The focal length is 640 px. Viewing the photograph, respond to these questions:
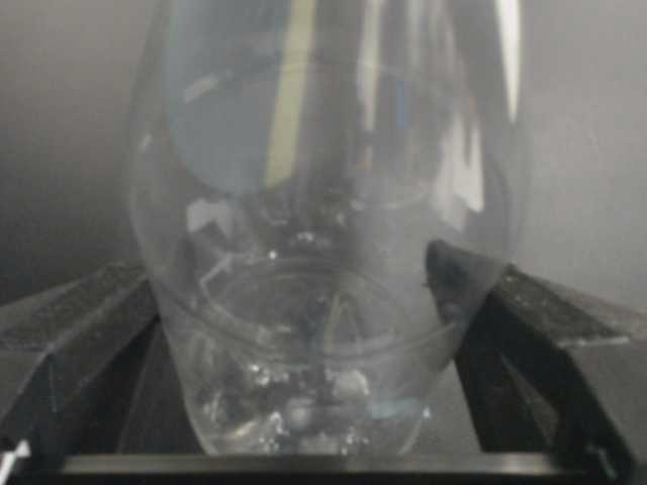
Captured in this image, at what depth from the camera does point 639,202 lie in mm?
200

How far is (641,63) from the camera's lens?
0.196 metres

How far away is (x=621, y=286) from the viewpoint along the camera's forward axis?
20.4 cm

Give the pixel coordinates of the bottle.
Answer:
(324, 293)

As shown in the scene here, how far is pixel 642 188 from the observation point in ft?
0.653
